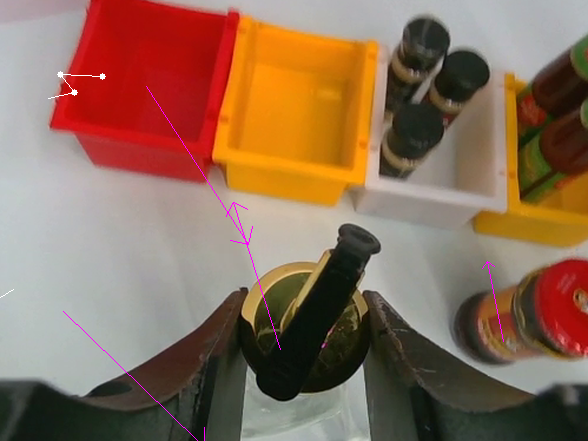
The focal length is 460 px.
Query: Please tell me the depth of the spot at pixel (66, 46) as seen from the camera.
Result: 18.3 in.
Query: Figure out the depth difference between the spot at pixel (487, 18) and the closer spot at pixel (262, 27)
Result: 3.9 in.
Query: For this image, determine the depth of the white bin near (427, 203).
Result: 15.2 in.
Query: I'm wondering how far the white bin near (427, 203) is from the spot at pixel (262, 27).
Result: 9.0 in.
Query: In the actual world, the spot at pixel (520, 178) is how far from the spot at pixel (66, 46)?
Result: 17.7 in.
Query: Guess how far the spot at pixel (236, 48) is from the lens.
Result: 15.5 in.
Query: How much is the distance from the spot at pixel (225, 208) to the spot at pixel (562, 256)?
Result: 13.2 in.
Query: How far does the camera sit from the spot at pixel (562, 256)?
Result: 17.6 in.
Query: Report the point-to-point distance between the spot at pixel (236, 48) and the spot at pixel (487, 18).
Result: 13.0 in.
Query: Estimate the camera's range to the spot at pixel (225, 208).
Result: 16.7 in.
